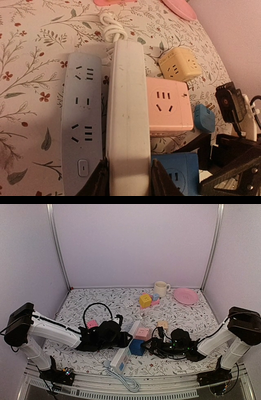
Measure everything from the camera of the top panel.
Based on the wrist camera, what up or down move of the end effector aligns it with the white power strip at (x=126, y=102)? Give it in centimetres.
up by 3.7
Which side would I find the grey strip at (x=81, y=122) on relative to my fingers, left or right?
left
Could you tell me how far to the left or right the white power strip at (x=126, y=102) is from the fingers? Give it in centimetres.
left by 0.3
